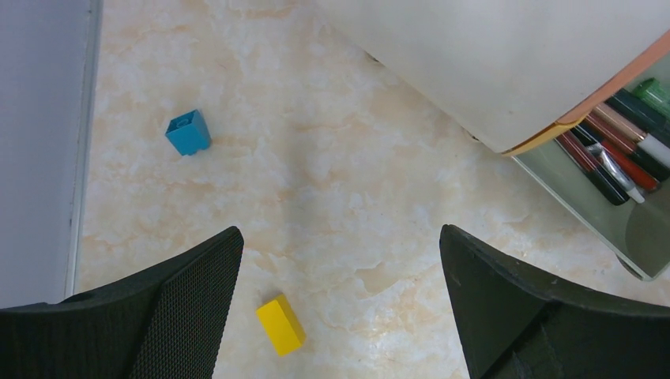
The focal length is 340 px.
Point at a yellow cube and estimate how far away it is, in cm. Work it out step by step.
Pixel: (275, 313)
Endpoints: (269, 302), (294, 349)
Span in pixels = sqrt((294 - 269)**2 + (349 - 302)**2) = 53 px
Physical span ~ 4.9 cm
Distance = focal length * physical span / span in pixels = 340 * 4.9 / 53 = 31.4 cm
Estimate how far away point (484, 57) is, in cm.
16.0
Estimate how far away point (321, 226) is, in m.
0.347
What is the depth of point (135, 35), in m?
0.381
